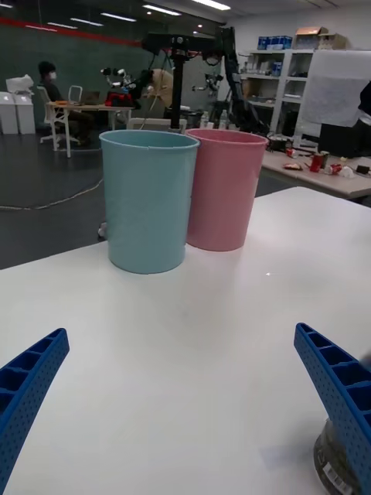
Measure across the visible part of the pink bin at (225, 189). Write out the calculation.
Physical size ≈ 26.8 cm
Opposite edges: (226, 130), (226, 251)
Size in the image = 251 - 130 = 121 px
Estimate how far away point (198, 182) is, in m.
0.58
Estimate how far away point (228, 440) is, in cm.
29.9
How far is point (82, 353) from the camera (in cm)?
37.9
